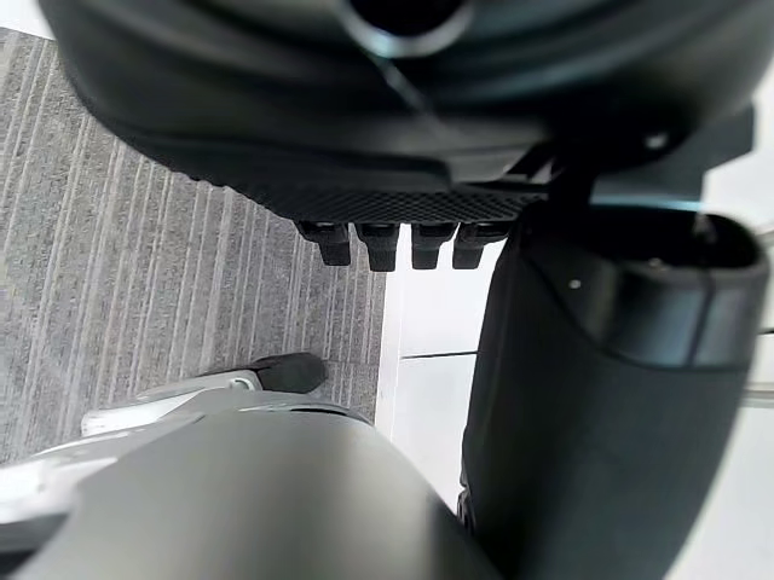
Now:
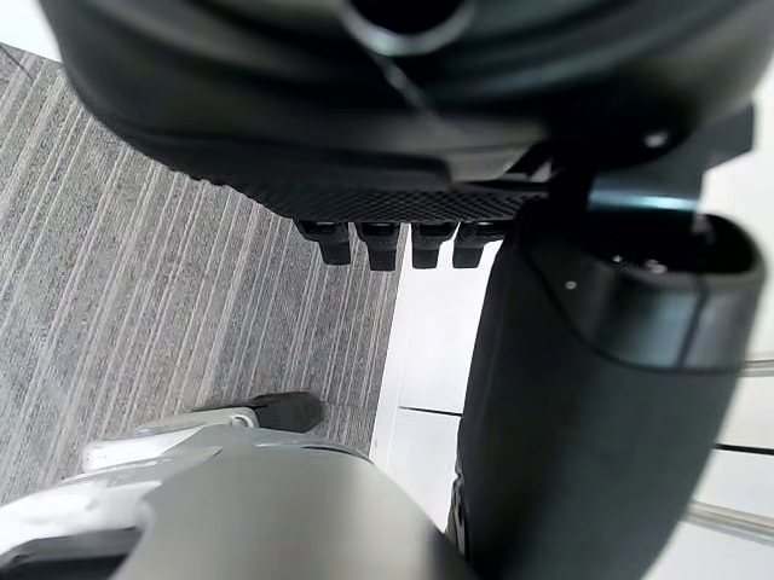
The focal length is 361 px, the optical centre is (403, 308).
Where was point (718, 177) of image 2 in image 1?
hidden
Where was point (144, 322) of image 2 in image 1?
[134, 294]
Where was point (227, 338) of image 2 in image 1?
[222, 305]
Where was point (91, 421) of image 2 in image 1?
[95, 396]
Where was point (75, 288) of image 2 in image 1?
[58, 265]
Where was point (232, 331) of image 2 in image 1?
[226, 298]
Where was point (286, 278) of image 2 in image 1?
[273, 239]
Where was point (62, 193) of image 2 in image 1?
[29, 168]
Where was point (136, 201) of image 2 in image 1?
[106, 170]
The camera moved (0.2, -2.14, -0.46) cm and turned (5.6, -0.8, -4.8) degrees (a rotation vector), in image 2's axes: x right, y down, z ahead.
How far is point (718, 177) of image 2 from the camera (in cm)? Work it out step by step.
In image 1: hidden, so can't triangulate
Depth by eye ≈ 20.4 cm
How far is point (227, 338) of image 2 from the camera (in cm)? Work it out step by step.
In image 1: (222, 305)
Lens distortion: small
With the camera's turn undone = (222, 305) rotated by (-5.6, 0.8, 4.8) degrees = (227, 325)
Parallax in y = 325 - 338 = -13 px
Pixels from centre = 325 - 308 = 17 px
Depth = (focal length · move down - pixels from centre · move ahead) / parallax = (361 · (-2.14) - 17 · (-0.46)) / (-13) = (-772.54 - (-7.82)) / (-13) = -764.72 / (-13) = 58.8 cm
